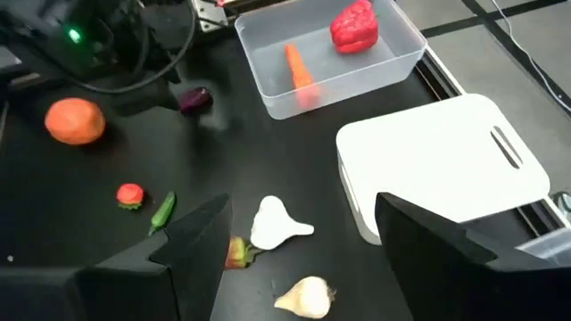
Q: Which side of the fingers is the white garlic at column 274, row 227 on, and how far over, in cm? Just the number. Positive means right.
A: -2.3
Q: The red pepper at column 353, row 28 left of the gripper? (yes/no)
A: no
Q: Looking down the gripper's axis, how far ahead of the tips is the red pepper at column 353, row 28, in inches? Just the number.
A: 16.3
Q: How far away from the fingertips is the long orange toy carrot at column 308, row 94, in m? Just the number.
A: 0.332
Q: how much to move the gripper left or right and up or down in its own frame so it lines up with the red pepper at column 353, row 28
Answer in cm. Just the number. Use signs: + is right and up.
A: 10.0, 9.1
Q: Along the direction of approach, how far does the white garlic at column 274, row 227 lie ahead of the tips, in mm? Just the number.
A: 200
